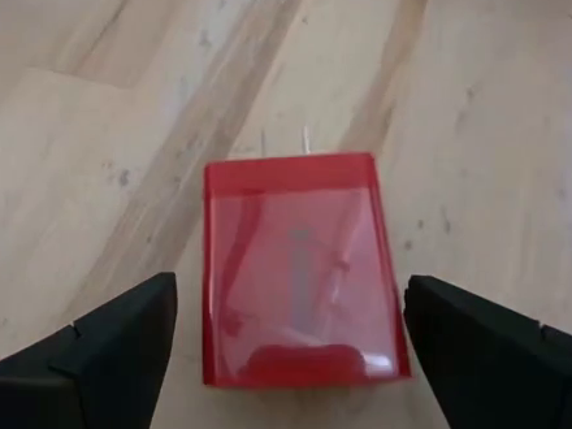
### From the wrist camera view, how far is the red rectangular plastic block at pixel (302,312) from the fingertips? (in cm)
about 2.0 centimeters

